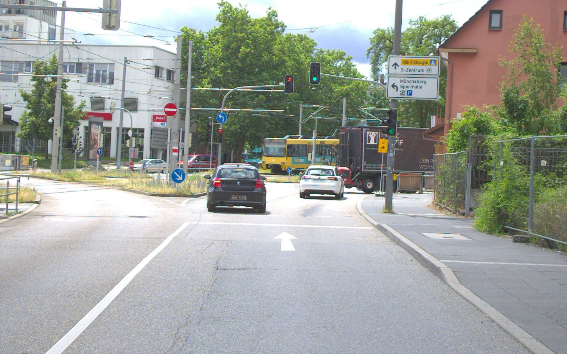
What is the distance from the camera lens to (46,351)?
7.91 m

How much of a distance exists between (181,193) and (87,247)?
23.7 metres

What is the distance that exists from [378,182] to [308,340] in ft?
153

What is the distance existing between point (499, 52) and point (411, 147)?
519 inches

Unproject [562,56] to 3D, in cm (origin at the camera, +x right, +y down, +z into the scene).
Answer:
(1023, -424, 3690)

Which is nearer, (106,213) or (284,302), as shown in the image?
(284,302)

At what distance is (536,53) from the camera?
123 feet

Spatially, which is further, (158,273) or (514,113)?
(514,113)

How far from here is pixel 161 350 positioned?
8.07 metres

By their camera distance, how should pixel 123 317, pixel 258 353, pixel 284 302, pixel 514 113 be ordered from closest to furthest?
pixel 258 353 → pixel 123 317 → pixel 284 302 → pixel 514 113

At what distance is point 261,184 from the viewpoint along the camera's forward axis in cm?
2922

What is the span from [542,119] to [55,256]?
25.6 m

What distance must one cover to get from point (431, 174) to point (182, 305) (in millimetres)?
44393

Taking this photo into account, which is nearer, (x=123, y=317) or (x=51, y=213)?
(x=123, y=317)

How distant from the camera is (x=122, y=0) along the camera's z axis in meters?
29.4

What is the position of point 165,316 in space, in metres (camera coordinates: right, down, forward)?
(-1.13, 1.39, 9.87)

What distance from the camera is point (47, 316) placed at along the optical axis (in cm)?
965

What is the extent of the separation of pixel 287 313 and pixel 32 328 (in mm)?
2541

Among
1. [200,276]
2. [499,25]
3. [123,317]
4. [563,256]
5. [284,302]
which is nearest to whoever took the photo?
[123,317]

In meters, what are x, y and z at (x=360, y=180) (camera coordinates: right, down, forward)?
(4.25, 0.35, 54.67)

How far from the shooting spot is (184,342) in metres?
8.40

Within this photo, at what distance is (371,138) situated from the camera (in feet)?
179

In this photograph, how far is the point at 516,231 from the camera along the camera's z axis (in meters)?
21.1
